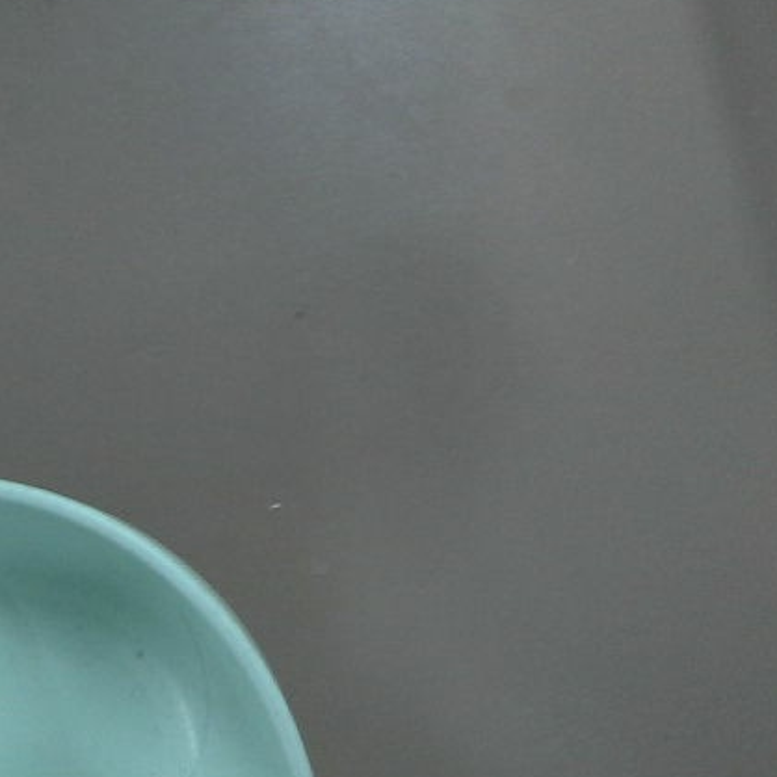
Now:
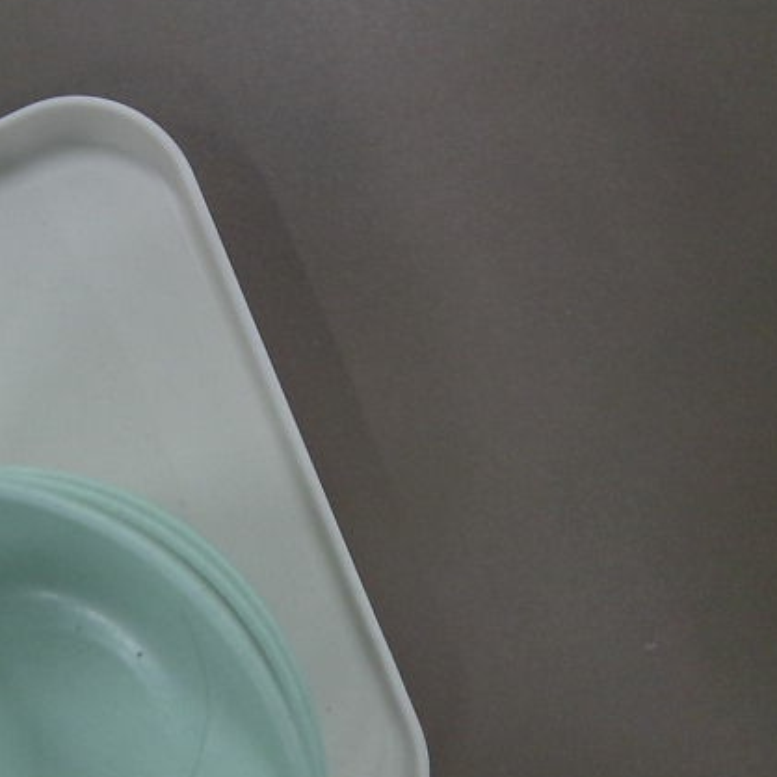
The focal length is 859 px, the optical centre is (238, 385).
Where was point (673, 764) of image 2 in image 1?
out of view
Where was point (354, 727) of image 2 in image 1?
out of view
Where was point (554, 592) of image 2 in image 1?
out of view
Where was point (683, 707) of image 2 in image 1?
out of view
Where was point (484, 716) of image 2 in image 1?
out of view
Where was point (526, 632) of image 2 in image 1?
out of view
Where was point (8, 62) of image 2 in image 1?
out of view
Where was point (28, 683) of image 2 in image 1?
out of view
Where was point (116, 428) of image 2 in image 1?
out of view
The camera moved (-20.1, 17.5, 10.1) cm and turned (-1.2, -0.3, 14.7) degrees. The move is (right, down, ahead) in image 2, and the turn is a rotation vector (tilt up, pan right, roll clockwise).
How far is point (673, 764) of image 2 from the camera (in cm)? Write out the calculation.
Same point in image 1: out of view, so can't triangulate
Estimated depth ≈ 22.1 cm
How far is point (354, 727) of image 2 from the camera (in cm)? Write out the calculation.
Same point in image 1: out of view, so can't triangulate
Estimated depth ≈ 22.8 cm
